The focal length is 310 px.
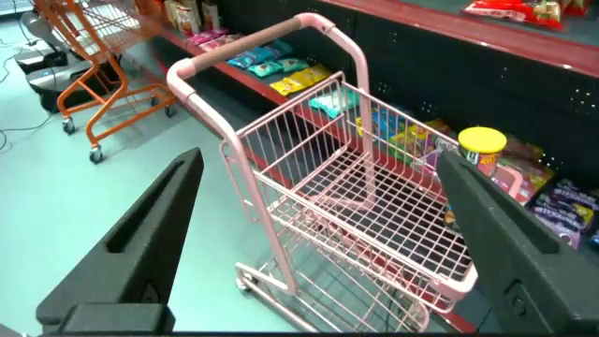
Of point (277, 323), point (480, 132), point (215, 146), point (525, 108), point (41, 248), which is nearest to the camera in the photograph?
point (480, 132)

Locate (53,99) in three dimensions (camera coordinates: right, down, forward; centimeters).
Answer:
(-167.9, -48.7, 204.8)

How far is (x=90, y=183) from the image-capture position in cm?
157.6

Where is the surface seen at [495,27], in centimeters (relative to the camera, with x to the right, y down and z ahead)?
(35.7, -26.2, 55.0)

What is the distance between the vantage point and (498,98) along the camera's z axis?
2.821ft

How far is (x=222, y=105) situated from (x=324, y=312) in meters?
1.317

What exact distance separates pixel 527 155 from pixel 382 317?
2.200ft

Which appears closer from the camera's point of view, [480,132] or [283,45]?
[480,132]

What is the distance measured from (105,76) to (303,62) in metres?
1.474

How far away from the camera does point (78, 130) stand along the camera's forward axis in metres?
1.918

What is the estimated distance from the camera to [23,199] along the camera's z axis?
4.968ft

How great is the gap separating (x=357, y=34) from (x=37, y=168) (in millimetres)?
1841

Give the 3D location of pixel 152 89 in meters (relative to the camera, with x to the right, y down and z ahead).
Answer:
(-1.036, -0.573, 2.115)

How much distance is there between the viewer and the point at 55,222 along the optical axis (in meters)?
1.401

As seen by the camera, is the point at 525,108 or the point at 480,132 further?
the point at 525,108

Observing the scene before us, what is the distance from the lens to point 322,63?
128.8cm

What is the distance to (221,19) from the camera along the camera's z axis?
1.681 m

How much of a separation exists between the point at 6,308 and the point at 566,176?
192.3 cm

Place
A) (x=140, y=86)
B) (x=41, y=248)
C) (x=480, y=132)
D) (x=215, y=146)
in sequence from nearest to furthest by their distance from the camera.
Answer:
(x=480, y=132) → (x=41, y=248) → (x=215, y=146) → (x=140, y=86)

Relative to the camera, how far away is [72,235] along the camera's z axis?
52.93 inches

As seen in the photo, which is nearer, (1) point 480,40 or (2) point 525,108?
(1) point 480,40

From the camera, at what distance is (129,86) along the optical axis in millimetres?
2175

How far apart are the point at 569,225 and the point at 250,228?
3.422 ft
